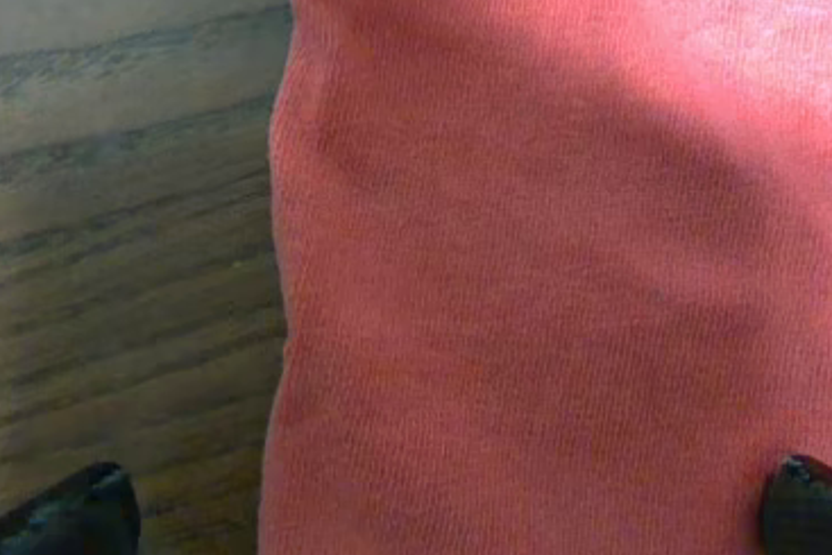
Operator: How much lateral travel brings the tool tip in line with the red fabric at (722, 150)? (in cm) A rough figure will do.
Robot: Right: 4cm.
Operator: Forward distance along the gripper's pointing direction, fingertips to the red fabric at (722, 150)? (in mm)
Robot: 23mm.
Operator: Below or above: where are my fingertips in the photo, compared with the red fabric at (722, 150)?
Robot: Below.
